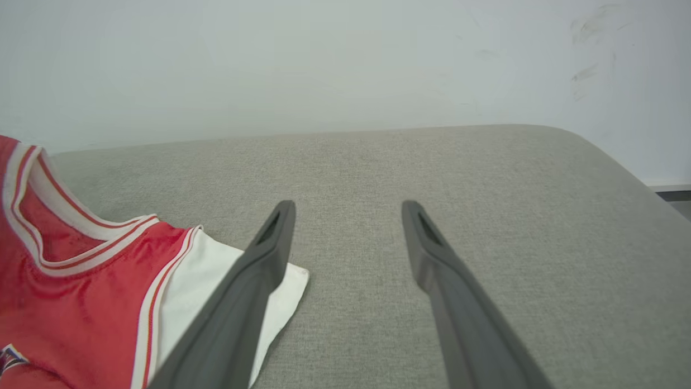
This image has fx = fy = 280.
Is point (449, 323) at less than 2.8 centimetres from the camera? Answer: no
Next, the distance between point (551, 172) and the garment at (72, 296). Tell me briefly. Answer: Straight line: 49.8 centimetres.
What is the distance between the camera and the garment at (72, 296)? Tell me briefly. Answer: About 22.0 centimetres from the camera.
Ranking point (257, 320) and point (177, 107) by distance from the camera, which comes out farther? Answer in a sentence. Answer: Point (177, 107) is further away.
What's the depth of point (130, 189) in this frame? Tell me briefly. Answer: Somewhere near 34.3 centimetres.
